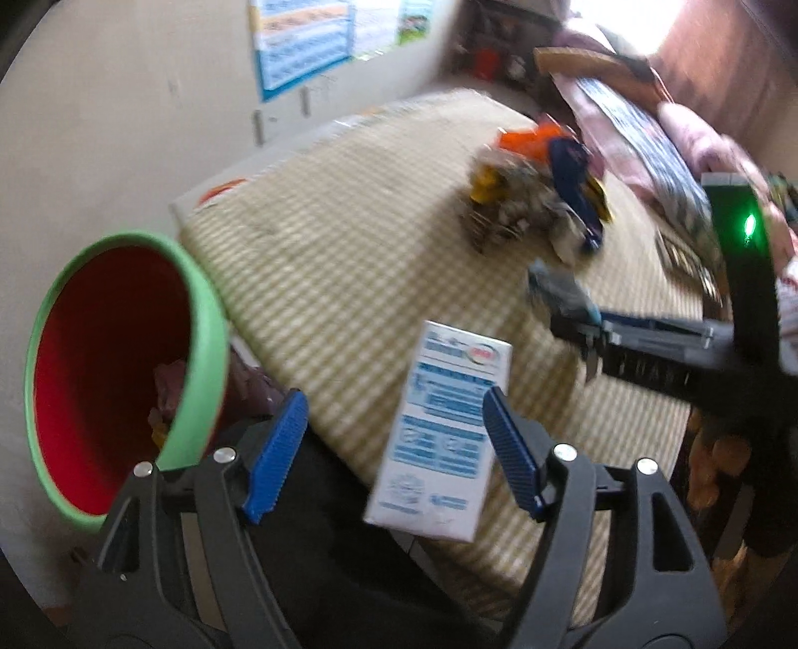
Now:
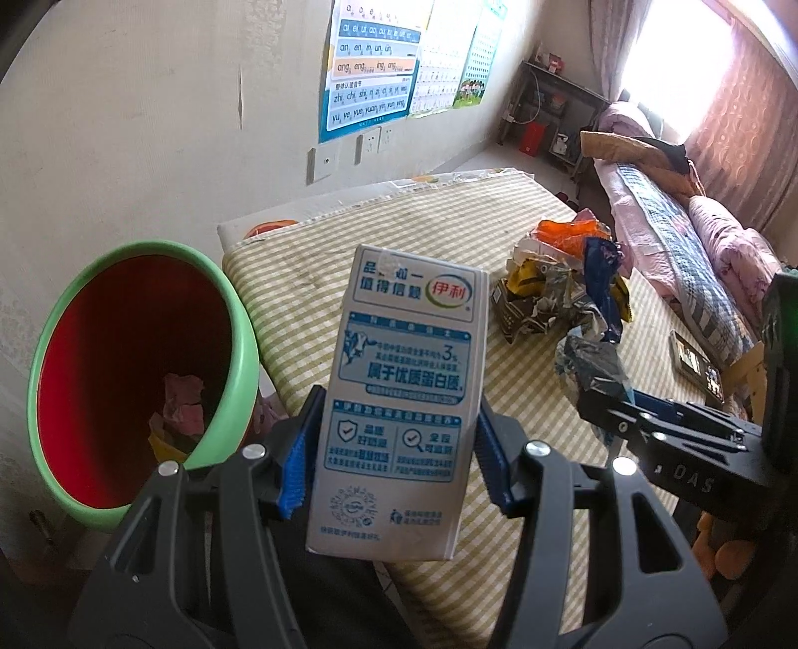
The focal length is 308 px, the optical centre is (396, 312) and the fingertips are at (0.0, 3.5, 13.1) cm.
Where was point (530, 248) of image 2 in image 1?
[490, 158]
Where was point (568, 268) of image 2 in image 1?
[534, 172]
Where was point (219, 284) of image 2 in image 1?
[174, 259]
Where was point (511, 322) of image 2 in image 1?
[480, 234]
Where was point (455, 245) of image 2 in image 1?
[411, 168]
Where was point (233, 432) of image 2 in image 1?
[202, 420]
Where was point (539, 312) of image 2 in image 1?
[509, 218]
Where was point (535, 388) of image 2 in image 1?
[518, 299]
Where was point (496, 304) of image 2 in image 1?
[463, 219]
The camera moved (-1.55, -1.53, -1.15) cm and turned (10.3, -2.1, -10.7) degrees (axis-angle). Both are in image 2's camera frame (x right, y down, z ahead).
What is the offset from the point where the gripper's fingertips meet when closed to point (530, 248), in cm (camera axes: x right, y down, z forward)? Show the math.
Match in image 1: (490, 158)
Lens distortion: too large to triangulate
Depth ≈ 28.9 cm
Right of the camera ≈ 13.7 cm
Down from the camera ≈ -6.5 cm
From the fingertips = (right, down, depth) - fingertips = (13.7, -6.5, 28.9) - (0.0, 3.5, 13.1) = (13.7, -10.0, 15.8) cm
Between the fingers? no
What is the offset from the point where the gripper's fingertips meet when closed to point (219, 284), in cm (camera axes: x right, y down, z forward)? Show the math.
Match in image 1: (174, 259)
Lens distortion: too large to triangulate
Depth ≈ 20.7 cm
Right of the camera ≈ -13.6 cm
Down from the camera ≈ -2.2 cm
From the fingertips = (right, down, depth) - fingertips = (-13.6, -2.2, 20.7) - (0.0, 3.5, 13.1) = (-13.6, -5.7, 7.6) cm
Between the fingers? no
